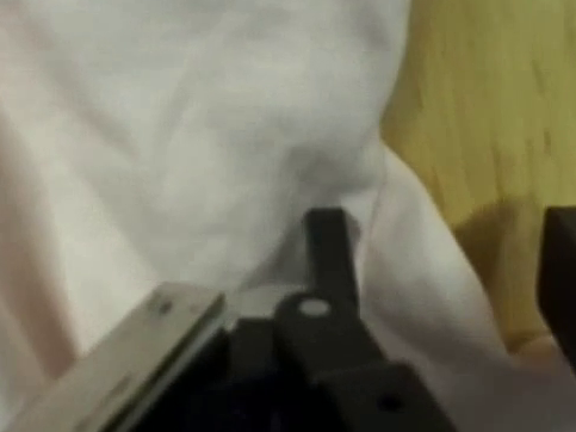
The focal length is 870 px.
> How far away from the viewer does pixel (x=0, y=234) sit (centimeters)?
Maybe 15.9 centimeters.
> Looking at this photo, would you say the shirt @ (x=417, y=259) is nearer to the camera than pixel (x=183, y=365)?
No.
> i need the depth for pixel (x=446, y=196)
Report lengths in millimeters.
I'd estimate 183 millimeters.
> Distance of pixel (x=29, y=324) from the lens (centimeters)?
16.3 centimeters, roughly.
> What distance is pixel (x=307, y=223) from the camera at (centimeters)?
Roughly 16.3 centimeters from the viewpoint.
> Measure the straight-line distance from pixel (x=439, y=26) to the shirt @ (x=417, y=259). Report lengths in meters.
approx 0.045 meters
